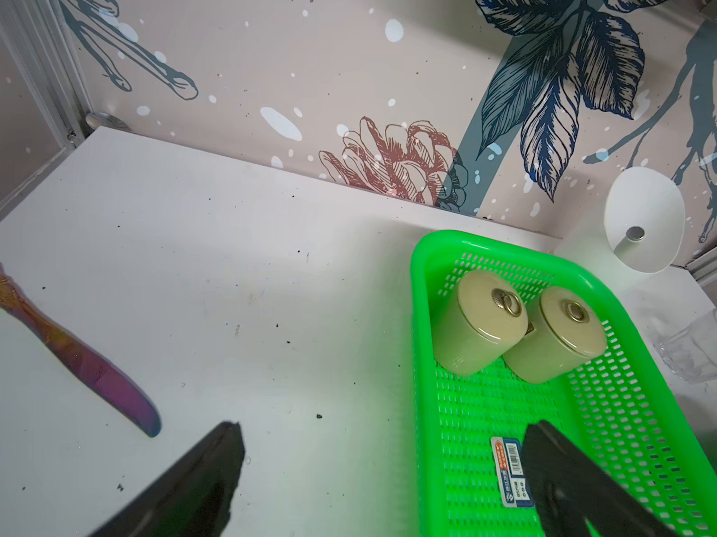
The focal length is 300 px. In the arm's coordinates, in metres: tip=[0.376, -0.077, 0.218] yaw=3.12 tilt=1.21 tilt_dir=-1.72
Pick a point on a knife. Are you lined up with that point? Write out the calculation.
Knife: at (65, 351)
Going straight down, the gripper lands at: (307, 501)
Gap right in the picture ≈ -0.213 m
Gap up in the picture ≈ 0.088 m
Picture right, in the arm's axes = (cos(yaw), sin(yaw)) = (cos(3.12), sin(3.12)) = (-1.000, 0.022)
Picture up, in the arm's axes = (-sin(yaw), cos(yaw)) = (-0.022, -1.000)
Move = gap right · picture right + gap up · picture up = -0.213 · (-1.000, 0.022) + 0.088 · (-0.022, -1.000) = (0.211, -0.093) m
Goal = tip + move = (0.376, -0.077) + (0.211, -0.093) = (0.587, -0.170) m
Distance to move = √(0.211² + (-0.093)²) = 0.231 m
Lined up (within 0.02 m)? 0.231 ≥ 0.02, so no
